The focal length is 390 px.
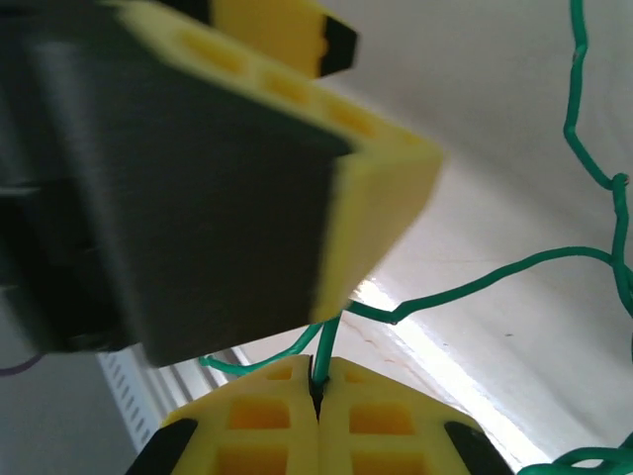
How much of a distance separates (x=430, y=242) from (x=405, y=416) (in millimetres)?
117

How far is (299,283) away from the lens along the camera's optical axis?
0.205 feet

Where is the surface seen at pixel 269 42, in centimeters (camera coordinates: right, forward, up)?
(-1.6, 14.1, 7.1)

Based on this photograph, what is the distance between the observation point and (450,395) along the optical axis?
0.167 m

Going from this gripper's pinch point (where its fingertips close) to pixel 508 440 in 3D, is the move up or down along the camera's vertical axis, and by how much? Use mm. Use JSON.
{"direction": "down", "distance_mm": 47}

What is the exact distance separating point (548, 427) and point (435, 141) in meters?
0.124

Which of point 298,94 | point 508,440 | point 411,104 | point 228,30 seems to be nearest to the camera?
point 298,94

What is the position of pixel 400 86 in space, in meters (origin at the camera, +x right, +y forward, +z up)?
(0.042, 0.189, 0.074)

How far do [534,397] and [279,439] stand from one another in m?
0.130

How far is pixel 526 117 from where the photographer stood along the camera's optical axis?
155 mm

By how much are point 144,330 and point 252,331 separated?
0.018 metres

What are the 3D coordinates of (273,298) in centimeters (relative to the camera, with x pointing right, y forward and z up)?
(-0.7, 6.4, -1.0)

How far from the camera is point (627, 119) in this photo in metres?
0.135

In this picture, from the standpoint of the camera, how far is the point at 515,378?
0.152 m

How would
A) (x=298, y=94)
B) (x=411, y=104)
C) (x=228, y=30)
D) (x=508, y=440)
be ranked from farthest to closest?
(x=411, y=104), (x=508, y=440), (x=228, y=30), (x=298, y=94)

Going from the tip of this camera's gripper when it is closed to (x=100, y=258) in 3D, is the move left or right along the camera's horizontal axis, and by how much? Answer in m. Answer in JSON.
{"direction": "left", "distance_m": 0.035}

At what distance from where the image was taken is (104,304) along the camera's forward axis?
0.069 metres

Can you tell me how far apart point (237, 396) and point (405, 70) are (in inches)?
6.71

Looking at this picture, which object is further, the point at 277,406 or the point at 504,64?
the point at 504,64

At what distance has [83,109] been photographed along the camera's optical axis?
40 millimetres

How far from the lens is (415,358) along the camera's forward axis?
0.581ft

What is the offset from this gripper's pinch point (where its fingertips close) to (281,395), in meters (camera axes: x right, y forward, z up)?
(-0.008, -0.022, 0.004)

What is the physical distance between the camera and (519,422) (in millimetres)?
150

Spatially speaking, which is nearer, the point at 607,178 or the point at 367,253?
the point at 367,253

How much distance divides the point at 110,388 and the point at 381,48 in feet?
1.172

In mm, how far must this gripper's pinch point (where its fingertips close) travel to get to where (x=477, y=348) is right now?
96
